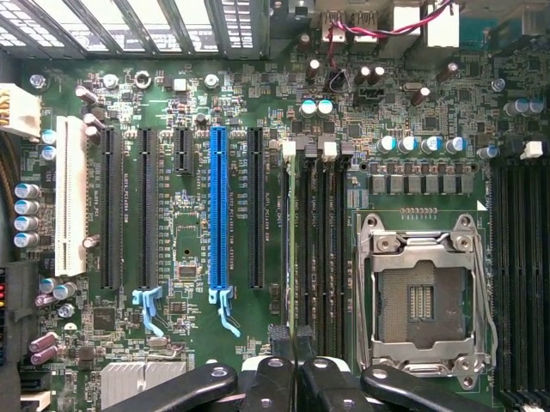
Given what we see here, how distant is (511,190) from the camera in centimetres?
20.2

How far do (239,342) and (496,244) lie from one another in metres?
0.165

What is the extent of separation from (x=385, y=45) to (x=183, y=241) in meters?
0.160

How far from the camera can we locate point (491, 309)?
0.657 ft

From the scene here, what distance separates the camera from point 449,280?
199 mm

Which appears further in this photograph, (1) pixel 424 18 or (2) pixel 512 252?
(2) pixel 512 252

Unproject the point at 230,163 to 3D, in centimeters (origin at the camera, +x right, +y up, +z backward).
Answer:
(-2.6, 2.7, -20.0)

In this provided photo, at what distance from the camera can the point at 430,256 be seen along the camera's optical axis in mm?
194

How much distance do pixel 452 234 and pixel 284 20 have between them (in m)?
0.156

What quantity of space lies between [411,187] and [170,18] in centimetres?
15.6

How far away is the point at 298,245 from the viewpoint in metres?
0.198

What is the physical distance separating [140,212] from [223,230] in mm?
49

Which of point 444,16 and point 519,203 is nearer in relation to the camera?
point 444,16

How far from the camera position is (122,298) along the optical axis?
196 millimetres

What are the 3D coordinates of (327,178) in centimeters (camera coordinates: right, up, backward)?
(3.1, 1.8, -19.8)

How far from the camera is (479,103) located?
205mm

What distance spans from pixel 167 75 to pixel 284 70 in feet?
0.230

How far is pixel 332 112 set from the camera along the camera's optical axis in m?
0.202

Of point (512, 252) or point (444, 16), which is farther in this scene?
point (512, 252)

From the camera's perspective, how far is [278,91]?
0.662 ft

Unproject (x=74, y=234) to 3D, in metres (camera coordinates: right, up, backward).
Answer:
(-0.110, -0.014, -0.185)
